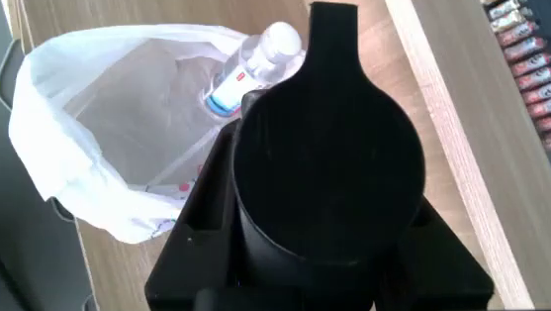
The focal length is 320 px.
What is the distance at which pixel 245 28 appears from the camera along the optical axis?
443mm

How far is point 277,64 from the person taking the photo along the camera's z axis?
325mm

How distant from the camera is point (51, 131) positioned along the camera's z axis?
11.06 inches

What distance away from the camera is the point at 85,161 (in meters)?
0.287

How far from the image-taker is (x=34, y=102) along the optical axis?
0.281 meters

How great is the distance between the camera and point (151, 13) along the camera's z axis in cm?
37.8

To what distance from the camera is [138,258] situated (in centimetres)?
38.8

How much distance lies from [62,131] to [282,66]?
21.9 cm

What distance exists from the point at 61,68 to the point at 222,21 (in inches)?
8.18

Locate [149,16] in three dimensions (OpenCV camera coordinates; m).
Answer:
(-0.153, -0.170, 0.376)

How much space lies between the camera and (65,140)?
0.284 metres

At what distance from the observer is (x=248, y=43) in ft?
1.045

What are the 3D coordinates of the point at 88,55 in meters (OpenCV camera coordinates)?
(-0.194, -0.103, 0.319)

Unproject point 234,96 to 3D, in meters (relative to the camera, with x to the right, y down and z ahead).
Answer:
(-0.047, -0.068, 0.359)
